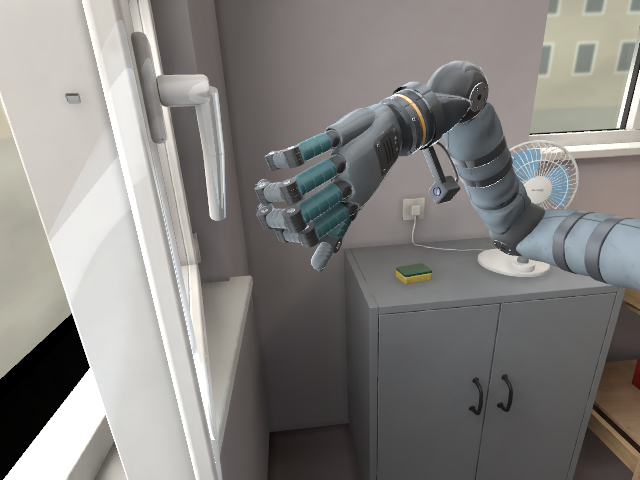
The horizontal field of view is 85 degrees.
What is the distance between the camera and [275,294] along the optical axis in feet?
4.61

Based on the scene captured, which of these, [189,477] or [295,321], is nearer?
[189,477]

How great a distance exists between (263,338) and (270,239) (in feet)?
1.46

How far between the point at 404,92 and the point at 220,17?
999 mm

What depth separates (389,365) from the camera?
1.01 meters

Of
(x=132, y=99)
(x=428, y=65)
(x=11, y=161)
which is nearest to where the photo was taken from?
(x=132, y=99)

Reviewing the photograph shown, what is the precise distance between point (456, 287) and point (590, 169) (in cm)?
83.8

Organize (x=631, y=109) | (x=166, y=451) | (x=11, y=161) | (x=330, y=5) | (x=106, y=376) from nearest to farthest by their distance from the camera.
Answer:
(x=106, y=376) < (x=166, y=451) < (x=330, y=5) < (x=631, y=109) < (x=11, y=161)

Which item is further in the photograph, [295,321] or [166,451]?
[295,321]

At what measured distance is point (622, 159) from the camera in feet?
4.43

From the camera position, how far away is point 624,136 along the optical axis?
1410 mm

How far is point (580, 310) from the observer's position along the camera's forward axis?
101.1 centimetres

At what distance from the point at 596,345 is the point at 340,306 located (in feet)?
2.80

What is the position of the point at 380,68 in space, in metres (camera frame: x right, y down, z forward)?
(0.202, -0.572, 1.161)

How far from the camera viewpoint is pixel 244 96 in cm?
115.1

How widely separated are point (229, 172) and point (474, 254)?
2.926ft

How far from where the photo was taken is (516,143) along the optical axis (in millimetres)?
1290

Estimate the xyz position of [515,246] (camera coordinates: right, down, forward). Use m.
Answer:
(0.277, 0.009, 0.492)

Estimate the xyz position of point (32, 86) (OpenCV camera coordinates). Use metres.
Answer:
(-0.174, -0.093, 0.210)

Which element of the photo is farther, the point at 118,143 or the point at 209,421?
the point at 209,421

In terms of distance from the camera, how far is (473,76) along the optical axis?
33.4cm

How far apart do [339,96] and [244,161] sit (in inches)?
15.53

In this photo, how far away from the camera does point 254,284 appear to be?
138.1 centimetres
